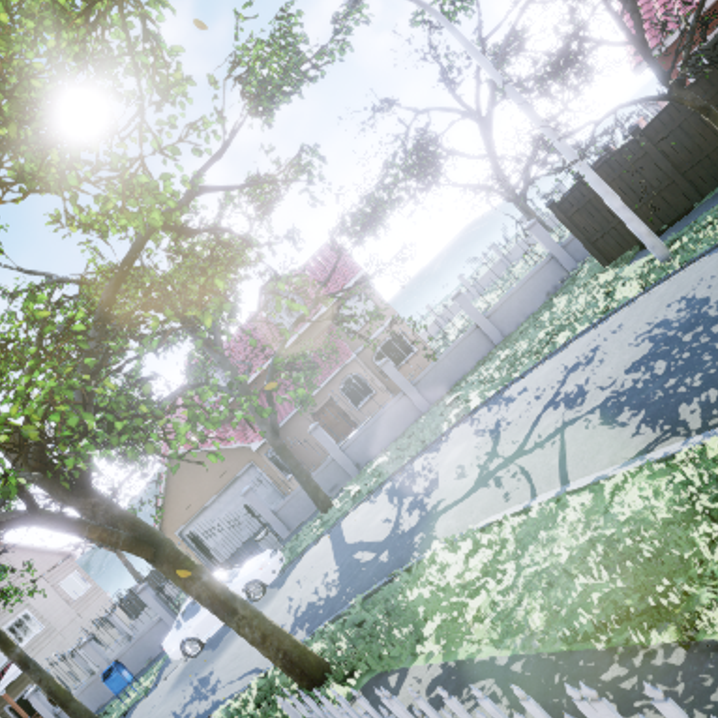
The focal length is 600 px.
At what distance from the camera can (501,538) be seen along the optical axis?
8.58 metres

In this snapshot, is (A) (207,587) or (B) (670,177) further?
(B) (670,177)

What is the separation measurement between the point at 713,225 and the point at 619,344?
4057 mm

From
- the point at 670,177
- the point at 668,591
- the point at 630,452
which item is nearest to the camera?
the point at 668,591

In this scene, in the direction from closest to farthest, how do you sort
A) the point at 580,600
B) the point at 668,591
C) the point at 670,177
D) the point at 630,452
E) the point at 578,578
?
the point at 668,591
the point at 580,600
the point at 578,578
the point at 630,452
the point at 670,177

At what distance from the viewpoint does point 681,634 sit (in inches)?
175

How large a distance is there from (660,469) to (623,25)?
9.18 meters

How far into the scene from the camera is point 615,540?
6.28 m

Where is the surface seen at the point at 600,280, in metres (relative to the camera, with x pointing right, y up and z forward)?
(7.02, 2.26, 17.55)

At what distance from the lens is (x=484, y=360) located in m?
21.0

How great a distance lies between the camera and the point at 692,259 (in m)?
12.6

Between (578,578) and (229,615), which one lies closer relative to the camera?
(578,578)

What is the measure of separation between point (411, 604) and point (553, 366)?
24.2ft

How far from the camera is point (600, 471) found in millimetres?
8042

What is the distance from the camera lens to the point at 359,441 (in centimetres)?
2293

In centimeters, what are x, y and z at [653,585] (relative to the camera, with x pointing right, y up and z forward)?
(257, -199, 523)

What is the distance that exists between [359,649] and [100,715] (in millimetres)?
18157

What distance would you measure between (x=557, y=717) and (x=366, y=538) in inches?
385

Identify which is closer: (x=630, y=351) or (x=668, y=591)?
(x=668, y=591)

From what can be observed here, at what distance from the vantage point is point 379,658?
27.4ft

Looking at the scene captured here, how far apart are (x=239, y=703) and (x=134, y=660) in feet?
52.9

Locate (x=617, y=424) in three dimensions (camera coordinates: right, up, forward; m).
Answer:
(3.78, -0.97, 8.79)

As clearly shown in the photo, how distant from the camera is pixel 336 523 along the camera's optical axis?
1865cm
